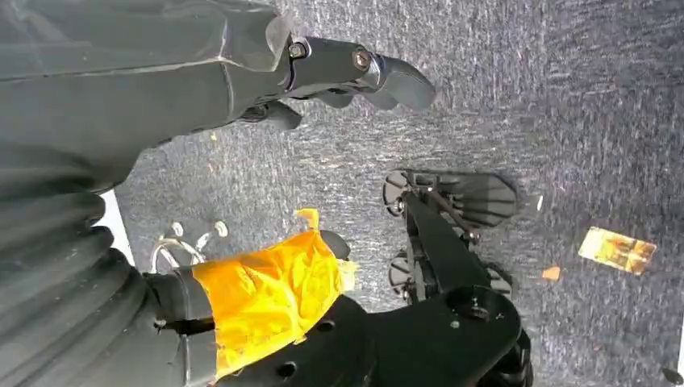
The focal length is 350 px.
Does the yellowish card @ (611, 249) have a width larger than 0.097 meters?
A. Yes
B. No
B. No
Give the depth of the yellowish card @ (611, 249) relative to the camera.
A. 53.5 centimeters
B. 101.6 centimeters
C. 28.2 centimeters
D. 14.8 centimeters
A. 53.5 centimeters
